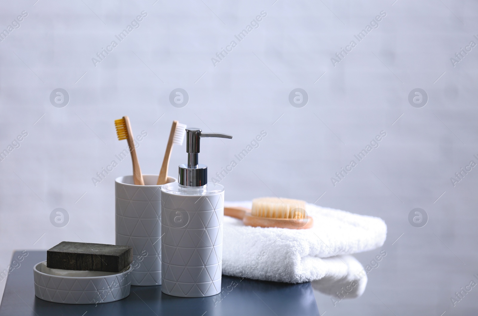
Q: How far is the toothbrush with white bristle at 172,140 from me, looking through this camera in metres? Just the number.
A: 0.796
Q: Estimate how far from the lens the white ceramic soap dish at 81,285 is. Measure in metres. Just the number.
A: 0.722
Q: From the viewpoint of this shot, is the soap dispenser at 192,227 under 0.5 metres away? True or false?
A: false
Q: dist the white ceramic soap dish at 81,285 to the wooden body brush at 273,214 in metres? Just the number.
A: 0.274
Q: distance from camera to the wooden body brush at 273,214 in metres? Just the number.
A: 0.881
